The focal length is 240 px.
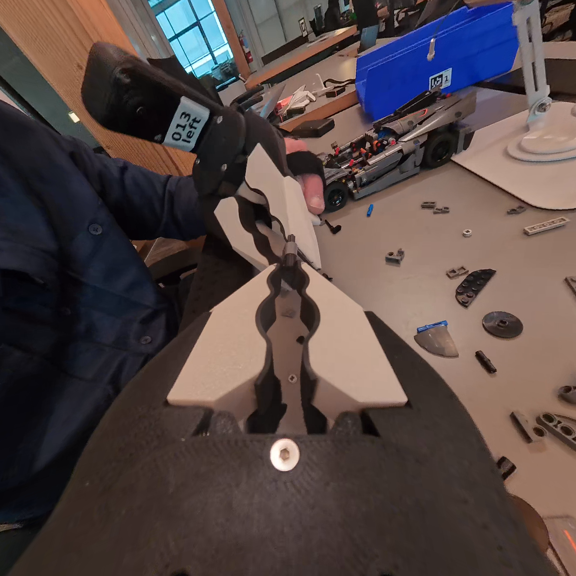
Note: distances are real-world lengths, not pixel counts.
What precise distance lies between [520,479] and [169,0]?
7207 millimetres

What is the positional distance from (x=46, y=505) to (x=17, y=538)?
0.343 feet

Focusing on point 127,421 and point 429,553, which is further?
point 127,421

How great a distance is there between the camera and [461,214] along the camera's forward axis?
0.930ft

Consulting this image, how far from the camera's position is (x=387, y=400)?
0.06m

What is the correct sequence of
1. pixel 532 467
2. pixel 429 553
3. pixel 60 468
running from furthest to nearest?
pixel 60 468 > pixel 532 467 > pixel 429 553

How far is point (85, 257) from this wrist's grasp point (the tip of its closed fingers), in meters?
0.30

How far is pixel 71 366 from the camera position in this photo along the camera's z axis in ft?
0.90

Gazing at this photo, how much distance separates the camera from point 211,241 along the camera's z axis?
1.427 feet

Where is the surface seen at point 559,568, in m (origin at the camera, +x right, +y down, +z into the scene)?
(0.128, 0.132, 0.114)

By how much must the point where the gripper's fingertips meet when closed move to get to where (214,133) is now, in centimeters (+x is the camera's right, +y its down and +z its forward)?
(-6.2, -11.5, 5.1)

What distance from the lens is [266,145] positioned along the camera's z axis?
6.72 inches

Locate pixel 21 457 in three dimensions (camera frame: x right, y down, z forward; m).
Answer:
(-0.250, 0.159, 0.226)

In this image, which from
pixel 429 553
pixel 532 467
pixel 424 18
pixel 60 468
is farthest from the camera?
pixel 424 18

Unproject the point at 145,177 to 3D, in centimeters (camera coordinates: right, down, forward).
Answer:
(-24.4, -19.0, 41.3)

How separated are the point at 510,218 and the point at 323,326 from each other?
0.951 feet

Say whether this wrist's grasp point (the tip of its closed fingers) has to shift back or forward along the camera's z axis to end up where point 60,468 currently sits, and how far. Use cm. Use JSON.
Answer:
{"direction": "forward", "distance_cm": 11.0}

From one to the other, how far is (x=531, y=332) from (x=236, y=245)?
232 millimetres

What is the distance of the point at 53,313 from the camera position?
269 millimetres

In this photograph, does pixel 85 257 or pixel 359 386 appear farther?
pixel 85 257

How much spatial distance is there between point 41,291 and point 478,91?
779 mm

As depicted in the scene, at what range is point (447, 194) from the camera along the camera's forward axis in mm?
314

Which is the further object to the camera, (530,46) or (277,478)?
(530,46)

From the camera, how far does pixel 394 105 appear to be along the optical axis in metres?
0.54

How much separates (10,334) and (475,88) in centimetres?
82.9

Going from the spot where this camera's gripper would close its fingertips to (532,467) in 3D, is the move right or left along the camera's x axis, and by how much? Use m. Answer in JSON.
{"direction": "right", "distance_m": 0.139}

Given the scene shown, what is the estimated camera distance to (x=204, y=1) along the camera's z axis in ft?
14.60
